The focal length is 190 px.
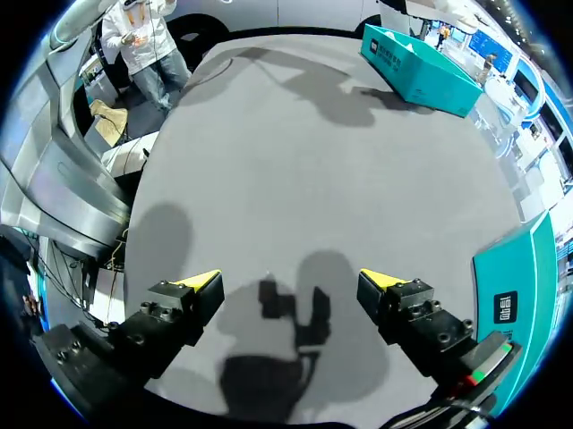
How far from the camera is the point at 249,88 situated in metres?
0.39

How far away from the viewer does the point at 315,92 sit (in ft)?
1.24

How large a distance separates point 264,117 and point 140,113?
1.77m

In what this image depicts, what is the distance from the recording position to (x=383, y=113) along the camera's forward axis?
0.35 meters

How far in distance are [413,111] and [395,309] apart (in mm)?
496

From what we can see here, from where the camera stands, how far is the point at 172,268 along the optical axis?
0.737 feet

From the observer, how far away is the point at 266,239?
0.24 m

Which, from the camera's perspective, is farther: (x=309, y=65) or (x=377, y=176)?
(x=309, y=65)

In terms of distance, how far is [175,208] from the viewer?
264mm

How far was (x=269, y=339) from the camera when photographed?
189mm

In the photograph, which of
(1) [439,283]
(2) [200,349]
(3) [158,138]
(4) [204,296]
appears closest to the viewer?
(4) [204,296]

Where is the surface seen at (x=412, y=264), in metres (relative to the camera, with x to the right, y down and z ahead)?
(0.174, 0.085, 0.221)

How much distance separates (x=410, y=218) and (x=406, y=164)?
0.11 metres

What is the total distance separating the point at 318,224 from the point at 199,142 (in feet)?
0.88

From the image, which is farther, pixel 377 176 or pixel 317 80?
pixel 317 80

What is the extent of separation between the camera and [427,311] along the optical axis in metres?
0.05

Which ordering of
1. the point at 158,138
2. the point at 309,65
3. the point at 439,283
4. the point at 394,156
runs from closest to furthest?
the point at 439,283 < the point at 394,156 < the point at 158,138 < the point at 309,65

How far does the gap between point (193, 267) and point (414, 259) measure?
0.31 m

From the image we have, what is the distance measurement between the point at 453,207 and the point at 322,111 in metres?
0.32

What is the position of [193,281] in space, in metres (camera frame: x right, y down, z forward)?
(-0.052, 0.041, 0.086)

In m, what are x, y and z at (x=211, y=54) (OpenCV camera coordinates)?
(-0.329, -0.634, 0.551)

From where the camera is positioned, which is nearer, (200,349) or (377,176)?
(200,349)

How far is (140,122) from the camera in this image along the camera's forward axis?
1.22 m
